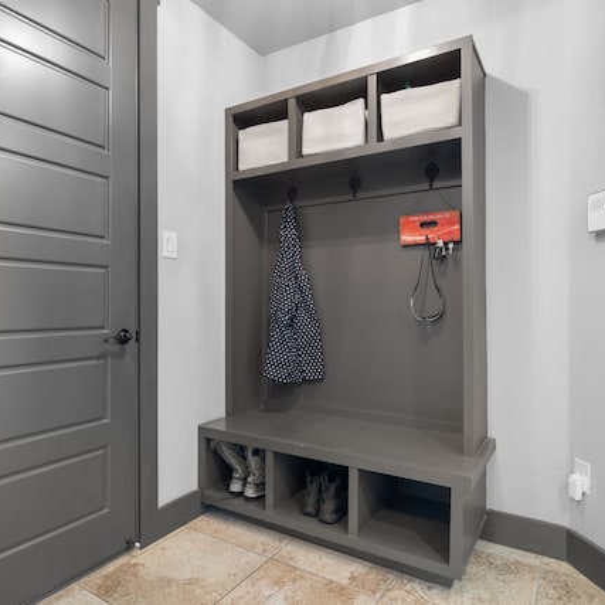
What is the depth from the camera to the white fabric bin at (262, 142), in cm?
207.0
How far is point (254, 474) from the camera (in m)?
1.948
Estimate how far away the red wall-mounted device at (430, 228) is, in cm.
189.2
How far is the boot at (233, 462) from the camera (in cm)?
200.0
